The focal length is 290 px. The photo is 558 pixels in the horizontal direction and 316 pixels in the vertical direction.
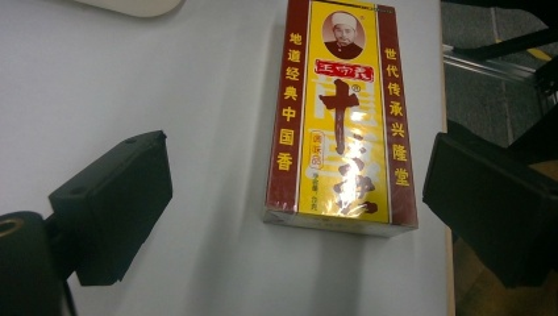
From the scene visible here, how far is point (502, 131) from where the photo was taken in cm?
95.8

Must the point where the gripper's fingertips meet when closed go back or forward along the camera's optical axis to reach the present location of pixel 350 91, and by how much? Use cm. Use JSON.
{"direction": "forward", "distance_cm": 2.1}

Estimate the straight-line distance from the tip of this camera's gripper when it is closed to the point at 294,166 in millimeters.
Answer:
9

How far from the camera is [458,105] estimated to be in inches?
38.75

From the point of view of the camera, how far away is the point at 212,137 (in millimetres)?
138

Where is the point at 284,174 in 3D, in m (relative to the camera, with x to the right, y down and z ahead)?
(0.002, 0.006, 0.109)

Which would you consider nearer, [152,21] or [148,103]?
[148,103]

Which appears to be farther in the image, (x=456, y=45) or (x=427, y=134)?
(x=456, y=45)

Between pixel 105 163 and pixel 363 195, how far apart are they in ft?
0.280

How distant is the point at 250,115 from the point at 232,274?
76mm

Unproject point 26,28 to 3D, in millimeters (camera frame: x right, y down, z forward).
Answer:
(-136, -70, 153)

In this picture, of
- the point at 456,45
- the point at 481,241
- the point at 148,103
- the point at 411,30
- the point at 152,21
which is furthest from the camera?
the point at 456,45

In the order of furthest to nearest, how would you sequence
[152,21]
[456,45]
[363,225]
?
1. [456,45]
2. [152,21]
3. [363,225]

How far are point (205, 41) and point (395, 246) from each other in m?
0.146

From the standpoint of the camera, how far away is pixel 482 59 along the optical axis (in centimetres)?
105.6

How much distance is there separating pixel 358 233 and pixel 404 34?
5.35 inches

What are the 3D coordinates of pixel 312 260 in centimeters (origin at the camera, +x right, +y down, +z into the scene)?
(1.4, 4.3, 12.0)

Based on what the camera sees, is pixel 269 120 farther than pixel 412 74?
No

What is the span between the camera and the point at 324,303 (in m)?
0.113

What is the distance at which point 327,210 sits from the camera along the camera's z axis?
0.105 m

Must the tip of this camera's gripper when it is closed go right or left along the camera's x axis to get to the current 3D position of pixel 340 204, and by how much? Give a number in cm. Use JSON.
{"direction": "right", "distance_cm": 1.8}

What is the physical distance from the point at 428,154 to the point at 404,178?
0.045 metres

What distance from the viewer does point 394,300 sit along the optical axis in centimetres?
11.7

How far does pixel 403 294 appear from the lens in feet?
0.388

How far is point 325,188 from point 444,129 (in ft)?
0.300

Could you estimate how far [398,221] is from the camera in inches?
4.20

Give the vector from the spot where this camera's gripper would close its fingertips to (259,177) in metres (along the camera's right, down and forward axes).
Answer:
(-0.013, 0.013, 0.025)
